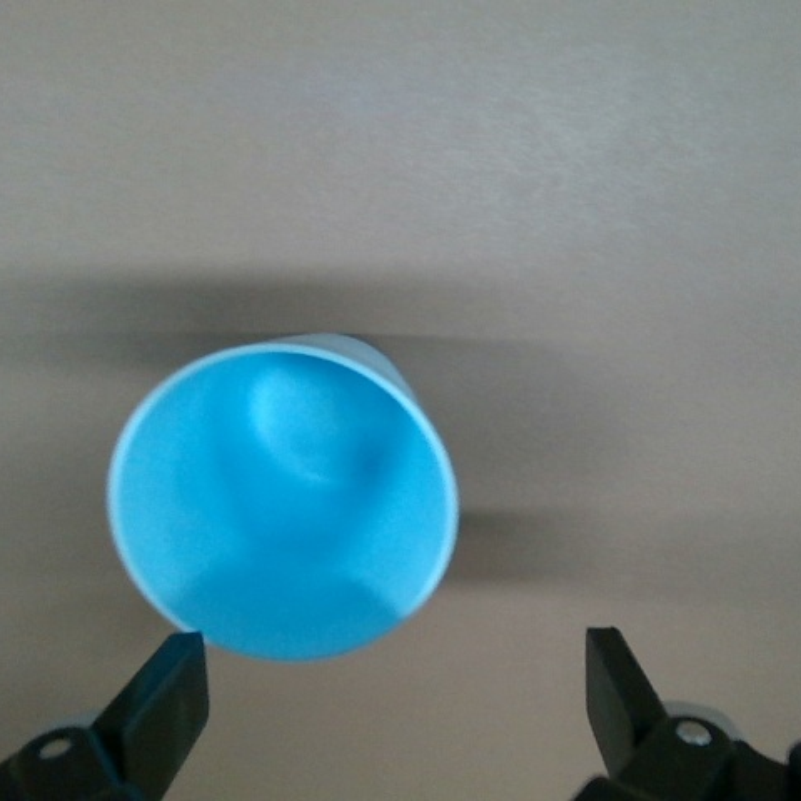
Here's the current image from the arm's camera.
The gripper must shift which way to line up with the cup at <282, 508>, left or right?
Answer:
Going by the photo, left.
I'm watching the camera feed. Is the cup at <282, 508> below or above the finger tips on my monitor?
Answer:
In the photo, the cup at <282, 508> is above the finger tips.
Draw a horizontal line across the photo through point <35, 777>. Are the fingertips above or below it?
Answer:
The fingertips appear above point <35, 777> in the photo.
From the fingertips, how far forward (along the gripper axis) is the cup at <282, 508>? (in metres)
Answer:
Roughly 0.048m ahead of the tips.
